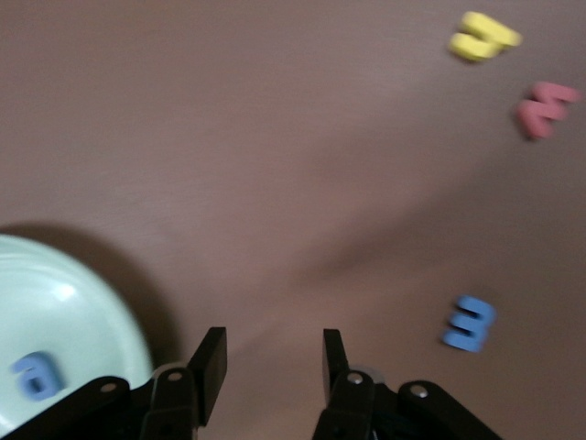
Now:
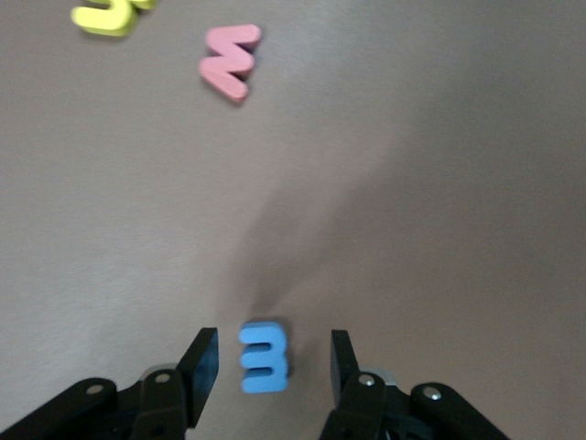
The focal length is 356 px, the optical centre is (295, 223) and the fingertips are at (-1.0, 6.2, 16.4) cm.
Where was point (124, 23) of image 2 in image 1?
[487, 55]
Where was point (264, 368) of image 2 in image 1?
[468, 331]
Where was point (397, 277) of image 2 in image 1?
out of view
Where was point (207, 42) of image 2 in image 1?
[538, 90]
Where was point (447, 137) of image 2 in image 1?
out of view
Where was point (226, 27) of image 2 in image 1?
[556, 85]
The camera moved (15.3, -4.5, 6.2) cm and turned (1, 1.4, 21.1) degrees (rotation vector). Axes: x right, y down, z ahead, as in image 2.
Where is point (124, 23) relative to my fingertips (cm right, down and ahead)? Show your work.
In image 1: (487, 55)
Lens distortion: small
With the camera's turn undone = (487, 55) rotated by (-1, -1.4, -21.1) degrees = (404, 9)
Disparity in x = 404 - 124 = 280 px
Pixels from centre = 404 - 295 = 109 px
Depth = (focal length * move right - pixels from centre * move ahead) / disparity = (356 * 15.3 - 109 * 6.2) / 280 = (5446.8 - 675.8) / 280 = 4771 / 280 = 17.0 cm
Right of the camera ~ -8.3 cm
Down from the camera ~ -9.7 cm
From the fingertips = (right, down, depth) - fingertips = (-8.3, -9.7, 17.0) - (-1.0, 6.2, 16.4) = (-7.3, -15.9, 0.6) cm
Is that point where the fingertips would close? no
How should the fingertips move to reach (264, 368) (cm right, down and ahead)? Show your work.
In image 1: (468, 331)
Lens distortion: small
With the camera's turn undone = (468, 331) rotated by (-1, -1.4, -21.1) degrees = (486, 269)
Disparity in x = 486 - 264 = 222 px
Pixels from centre = 486 - 295 = 191 px
Depth = (focal length * move right - pixels from centre * move ahead) / disparity = (356 * 15.3 - 191 * 6.2) / 222 = (5446.8 - 1184.2) / 222 = 4262.6 / 222 = 19.2 cm
Right of the camera = (x - centre x) * depth / focal length = (264 - 295) * 19.2 / 356 = -1.7 cm
Down from the camera = (y - centre y) * depth / focal length = (368 - 223) * 19.2 / 356 = 7.8 cm
From the fingertips = (right, down, depth) - fingertips = (-1.7, 7.8, 19.2) - (-1.0, 6.2, 16.4) = (-0.7, 1.6, 2.8) cm
Is that point where the fingertips would close? no
